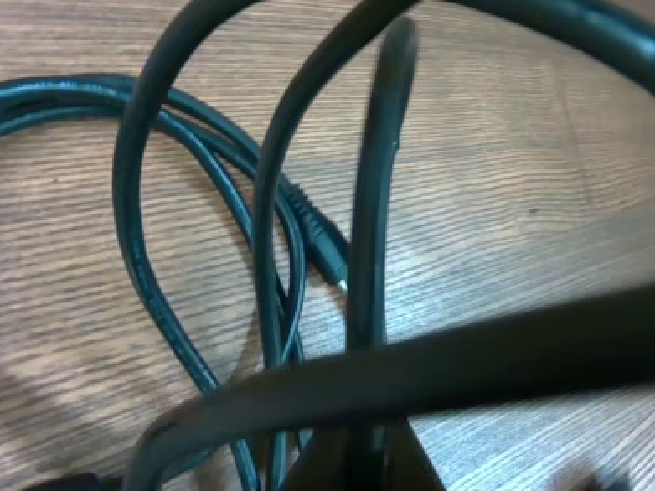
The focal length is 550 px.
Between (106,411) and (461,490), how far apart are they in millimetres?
143

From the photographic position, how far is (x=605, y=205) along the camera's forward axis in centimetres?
32.2

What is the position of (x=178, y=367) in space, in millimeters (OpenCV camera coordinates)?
(-46, 38, 173)

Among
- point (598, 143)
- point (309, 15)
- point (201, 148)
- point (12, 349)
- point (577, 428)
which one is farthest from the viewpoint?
point (598, 143)

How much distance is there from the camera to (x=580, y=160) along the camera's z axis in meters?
0.316

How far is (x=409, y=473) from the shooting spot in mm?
69

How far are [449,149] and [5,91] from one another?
180 millimetres

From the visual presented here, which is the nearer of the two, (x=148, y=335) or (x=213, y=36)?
(x=148, y=335)

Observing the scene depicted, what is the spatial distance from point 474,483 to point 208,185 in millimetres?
162

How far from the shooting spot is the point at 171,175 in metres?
0.185

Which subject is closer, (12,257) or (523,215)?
(12,257)

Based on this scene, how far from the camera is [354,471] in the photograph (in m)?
0.072

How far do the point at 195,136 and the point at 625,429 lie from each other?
269 millimetres

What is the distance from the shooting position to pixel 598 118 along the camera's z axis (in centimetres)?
33.8

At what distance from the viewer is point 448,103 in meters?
0.265

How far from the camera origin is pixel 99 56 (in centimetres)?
18.1

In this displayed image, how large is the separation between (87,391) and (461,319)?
0.151 metres

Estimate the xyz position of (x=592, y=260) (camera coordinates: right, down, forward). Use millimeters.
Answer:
(153, 9, 302)

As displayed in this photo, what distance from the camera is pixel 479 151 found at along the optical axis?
269 millimetres

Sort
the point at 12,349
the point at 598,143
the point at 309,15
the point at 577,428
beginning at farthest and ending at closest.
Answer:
the point at 598,143 > the point at 577,428 > the point at 309,15 > the point at 12,349

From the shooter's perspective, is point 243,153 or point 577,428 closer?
point 243,153

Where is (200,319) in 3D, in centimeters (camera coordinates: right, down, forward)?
(-4.1, 2.4, 18.0)
